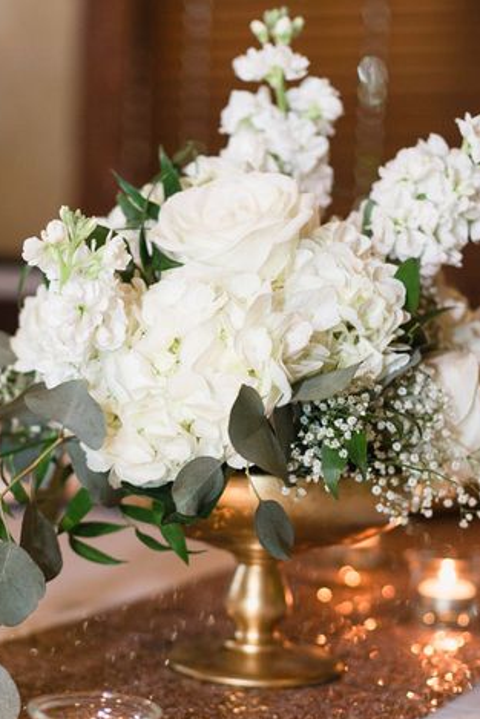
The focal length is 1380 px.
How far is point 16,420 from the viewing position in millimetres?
1295

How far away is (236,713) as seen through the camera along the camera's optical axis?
1.15 m

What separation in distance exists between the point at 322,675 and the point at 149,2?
9.53 feet

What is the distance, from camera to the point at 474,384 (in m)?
1.22

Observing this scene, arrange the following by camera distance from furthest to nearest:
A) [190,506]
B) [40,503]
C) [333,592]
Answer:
[333,592] > [40,503] > [190,506]

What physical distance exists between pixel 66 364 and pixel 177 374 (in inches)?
3.5

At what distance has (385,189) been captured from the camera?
1.24 m

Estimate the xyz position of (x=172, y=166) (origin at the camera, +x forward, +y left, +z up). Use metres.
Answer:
(1.27, 0.06, 0.18)

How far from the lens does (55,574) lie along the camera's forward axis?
44.8 inches

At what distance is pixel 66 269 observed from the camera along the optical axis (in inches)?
41.2

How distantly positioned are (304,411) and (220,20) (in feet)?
9.32

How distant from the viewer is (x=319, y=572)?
174 cm

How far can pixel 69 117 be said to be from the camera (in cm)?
395

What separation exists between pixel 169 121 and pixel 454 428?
278 cm

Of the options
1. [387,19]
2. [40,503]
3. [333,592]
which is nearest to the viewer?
[40,503]

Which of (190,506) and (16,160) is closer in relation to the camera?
(190,506)

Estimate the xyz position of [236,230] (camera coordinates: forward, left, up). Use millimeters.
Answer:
(1103, 2, 103)

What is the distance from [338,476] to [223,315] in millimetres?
158

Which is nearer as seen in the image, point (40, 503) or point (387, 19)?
point (40, 503)

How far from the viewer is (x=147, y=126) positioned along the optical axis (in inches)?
153

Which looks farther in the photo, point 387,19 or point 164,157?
point 387,19

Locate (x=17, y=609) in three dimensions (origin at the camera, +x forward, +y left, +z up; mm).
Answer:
(1052, 170, -191)

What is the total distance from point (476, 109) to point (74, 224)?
8.58ft
